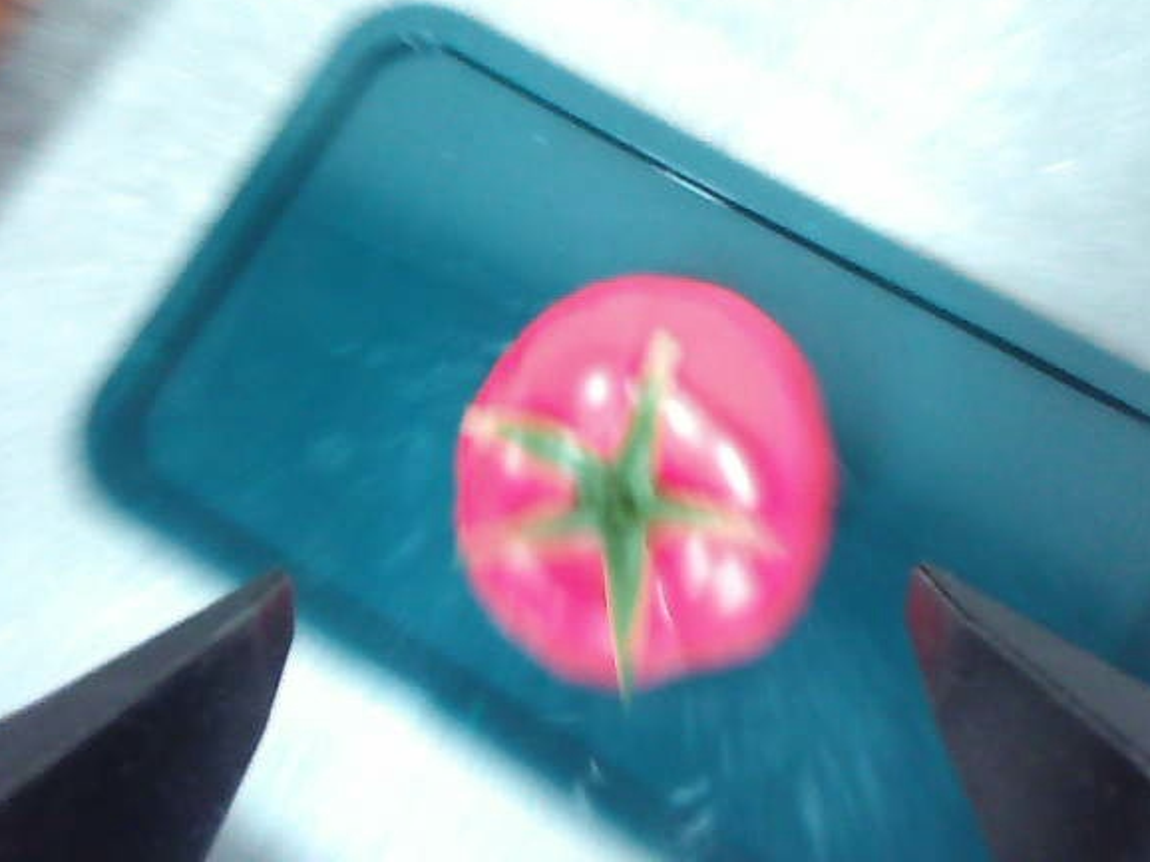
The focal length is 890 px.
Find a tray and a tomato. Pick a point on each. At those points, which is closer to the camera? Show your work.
Tray: pixel (307, 303), depth: about 23.4 cm
Tomato: pixel (639, 480), depth: about 15.4 cm
Depths: 15.4 < 23.4
Answer: tomato
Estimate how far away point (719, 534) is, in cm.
15.3
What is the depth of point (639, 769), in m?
0.21
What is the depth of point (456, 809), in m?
0.21
